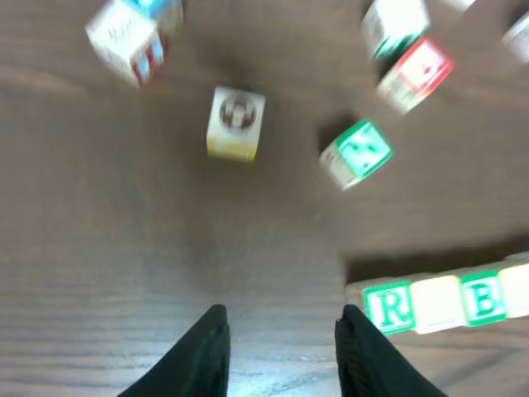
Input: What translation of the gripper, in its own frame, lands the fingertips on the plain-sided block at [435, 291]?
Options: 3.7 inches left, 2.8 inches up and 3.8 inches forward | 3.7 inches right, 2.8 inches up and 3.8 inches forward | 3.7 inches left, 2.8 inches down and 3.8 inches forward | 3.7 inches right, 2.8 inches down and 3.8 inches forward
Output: 3.7 inches right, 2.8 inches down and 3.8 inches forward
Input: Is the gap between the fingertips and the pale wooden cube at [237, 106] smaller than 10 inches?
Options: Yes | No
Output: Yes
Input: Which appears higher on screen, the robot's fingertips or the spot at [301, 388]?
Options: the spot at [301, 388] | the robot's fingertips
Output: the robot's fingertips
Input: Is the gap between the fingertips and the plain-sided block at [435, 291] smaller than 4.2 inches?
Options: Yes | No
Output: No
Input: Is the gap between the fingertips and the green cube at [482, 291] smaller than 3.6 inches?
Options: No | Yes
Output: No
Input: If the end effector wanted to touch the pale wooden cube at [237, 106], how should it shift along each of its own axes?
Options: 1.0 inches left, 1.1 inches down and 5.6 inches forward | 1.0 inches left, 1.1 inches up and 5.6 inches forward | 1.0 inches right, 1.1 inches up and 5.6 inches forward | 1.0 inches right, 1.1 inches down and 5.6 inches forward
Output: 1.0 inches left, 1.1 inches up and 5.6 inches forward
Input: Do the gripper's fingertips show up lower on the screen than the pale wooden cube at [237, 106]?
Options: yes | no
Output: yes
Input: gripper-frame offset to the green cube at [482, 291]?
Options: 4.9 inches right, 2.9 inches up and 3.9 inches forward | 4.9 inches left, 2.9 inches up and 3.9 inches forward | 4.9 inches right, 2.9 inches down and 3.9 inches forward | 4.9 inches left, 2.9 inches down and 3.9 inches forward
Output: 4.9 inches right, 2.9 inches down and 3.9 inches forward
